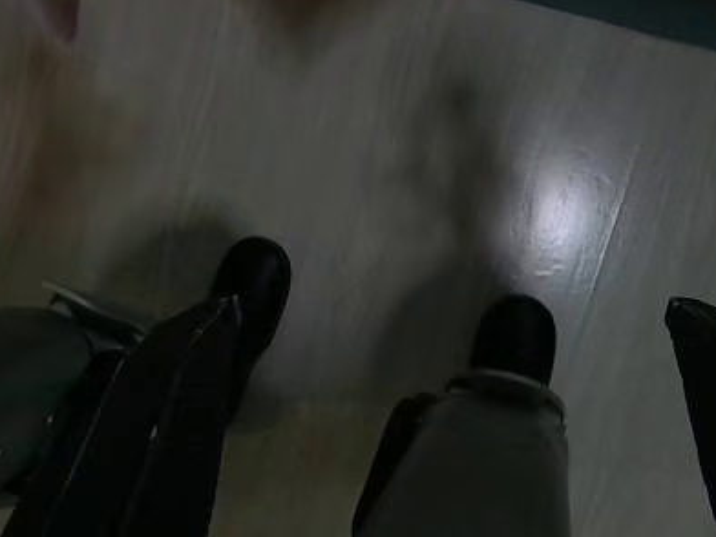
What is the depth value of the spot at [271, 528]? Round it.

71 cm

The spot at [114, 484] is how far from the camera? Round it.

7 cm

What distance is the spot at [198, 159] from the camera at? Round it.

69 cm

Which is the closer of the two, the spot at [178, 358] or the spot at [307, 510]?

the spot at [178, 358]

Please verify whether the lens is less than 30 cm from the spot at [218, 137]. Return a boolean.

false

How far is the spot at [198, 159] to the spot at [271, 528]? Round it.

35 cm

What is the direct line distance between the spot at [218, 137] and the spot at [178, 358]? Round it.

62 cm

Estimate the distance between the camera and the spot at [417, 247]. Round it.

65 cm

